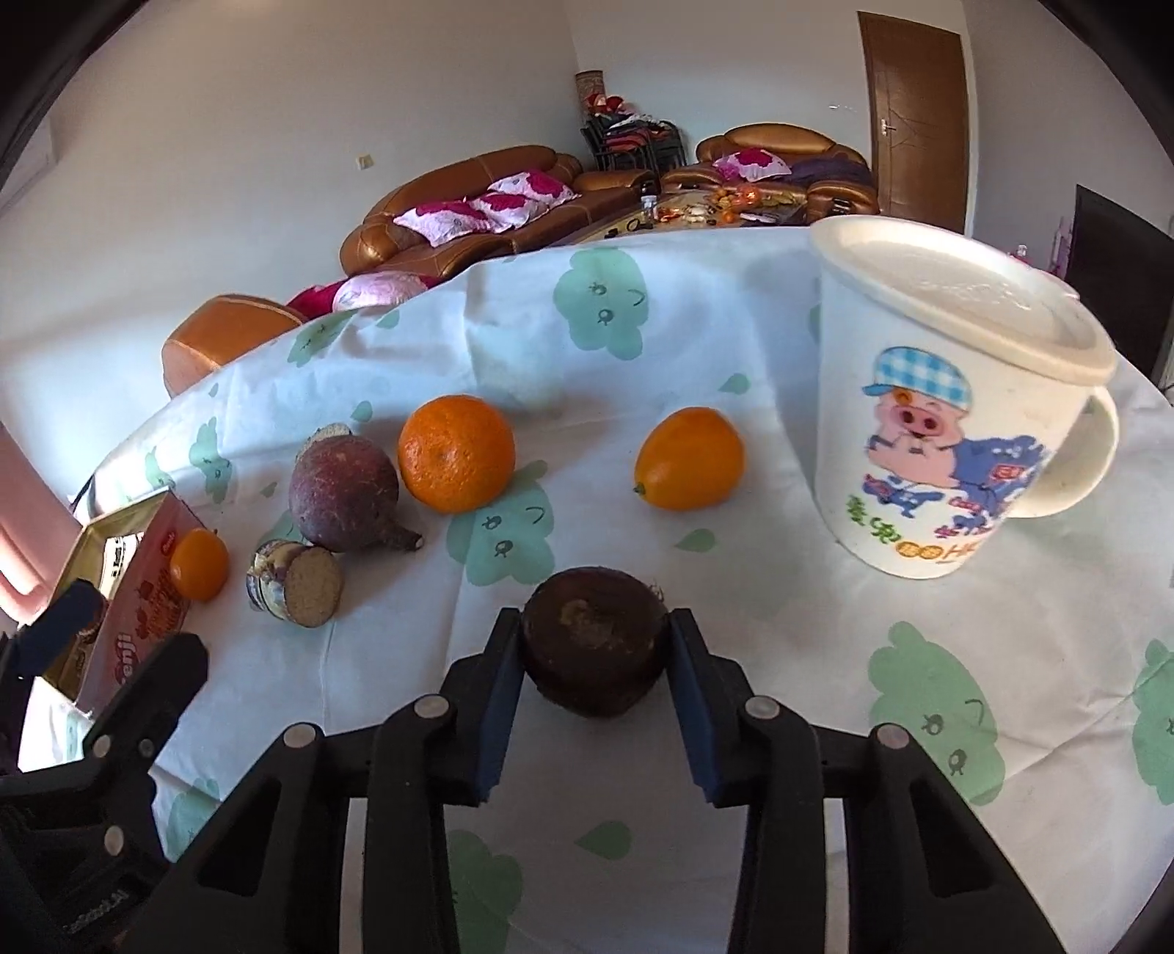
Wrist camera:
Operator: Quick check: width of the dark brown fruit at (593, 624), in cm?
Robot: About 3.5 cm across.
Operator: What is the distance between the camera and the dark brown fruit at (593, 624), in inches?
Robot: I'd estimate 4.1 in.
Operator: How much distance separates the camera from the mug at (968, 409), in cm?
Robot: Its depth is about 7.2 cm.
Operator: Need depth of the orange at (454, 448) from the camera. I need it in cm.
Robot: Estimated at 16.0 cm.
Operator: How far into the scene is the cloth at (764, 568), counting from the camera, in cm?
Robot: The camera is 14.1 cm from the cloth at (764, 568).
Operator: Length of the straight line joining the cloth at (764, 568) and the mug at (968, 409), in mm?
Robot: About 85 mm apart.
